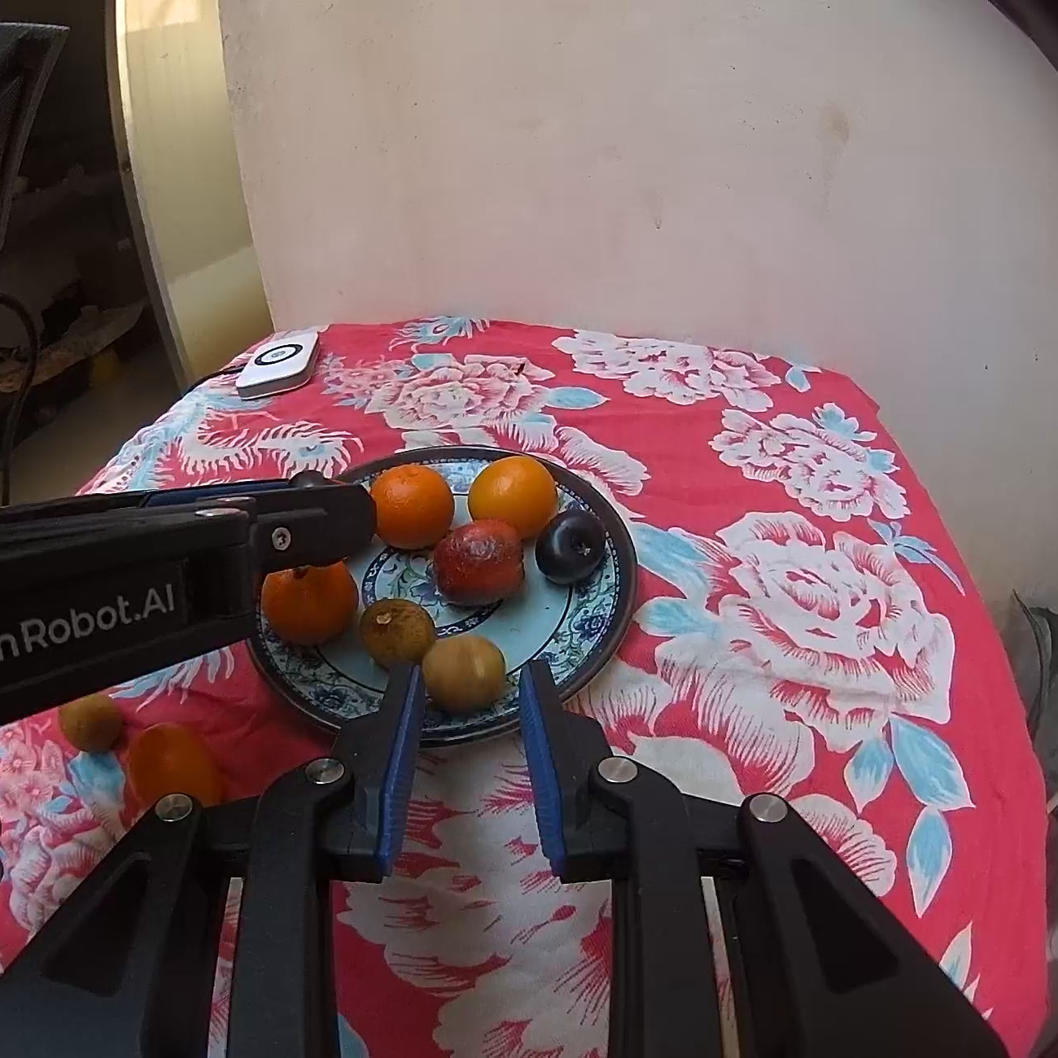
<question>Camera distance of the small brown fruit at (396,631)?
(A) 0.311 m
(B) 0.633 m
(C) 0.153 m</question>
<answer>(C) 0.153 m</answer>
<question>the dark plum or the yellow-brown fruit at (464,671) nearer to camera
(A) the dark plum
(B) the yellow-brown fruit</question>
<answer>(B) the yellow-brown fruit</answer>
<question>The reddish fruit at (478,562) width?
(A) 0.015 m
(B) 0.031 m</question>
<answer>(B) 0.031 m</answer>
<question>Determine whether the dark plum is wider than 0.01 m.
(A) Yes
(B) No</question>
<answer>(A) Yes</answer>
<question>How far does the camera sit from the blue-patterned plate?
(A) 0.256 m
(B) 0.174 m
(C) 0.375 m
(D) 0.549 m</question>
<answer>(B) 0.174 m</answer>
